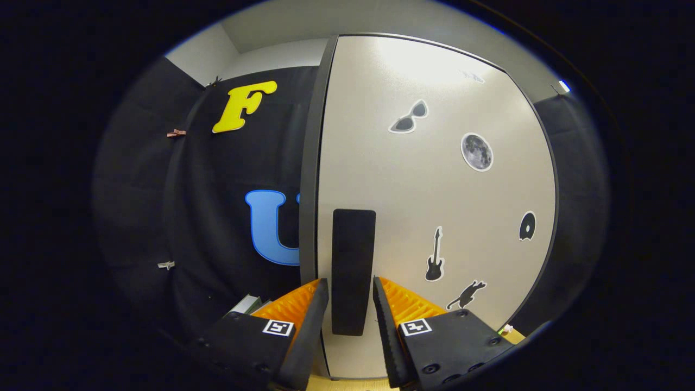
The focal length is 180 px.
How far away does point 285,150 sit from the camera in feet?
1.74

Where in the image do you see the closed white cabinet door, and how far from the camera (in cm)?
(434, 190), 14.8 cm

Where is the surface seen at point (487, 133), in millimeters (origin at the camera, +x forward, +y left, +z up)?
(144, -155, 91)

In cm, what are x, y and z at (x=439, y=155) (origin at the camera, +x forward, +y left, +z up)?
(14.7, -8.2, 5.1)

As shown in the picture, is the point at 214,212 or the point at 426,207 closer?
the point at 426,207

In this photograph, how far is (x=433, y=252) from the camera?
0.492 feet

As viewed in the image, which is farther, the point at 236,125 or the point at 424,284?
the point at 236,125

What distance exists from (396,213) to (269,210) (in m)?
0.49

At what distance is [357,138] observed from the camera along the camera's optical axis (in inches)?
5.84

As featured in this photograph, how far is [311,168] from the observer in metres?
0.14

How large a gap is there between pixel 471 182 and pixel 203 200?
0.77 meters

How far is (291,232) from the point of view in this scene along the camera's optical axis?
21.18 inches

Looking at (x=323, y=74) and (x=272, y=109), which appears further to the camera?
(x=272, y=109)

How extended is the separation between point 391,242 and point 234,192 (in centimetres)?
58.1

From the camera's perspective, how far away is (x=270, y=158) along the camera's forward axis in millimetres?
527

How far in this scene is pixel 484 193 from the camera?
14.6 cm

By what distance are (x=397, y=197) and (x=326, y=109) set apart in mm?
117

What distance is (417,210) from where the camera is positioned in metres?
0.15
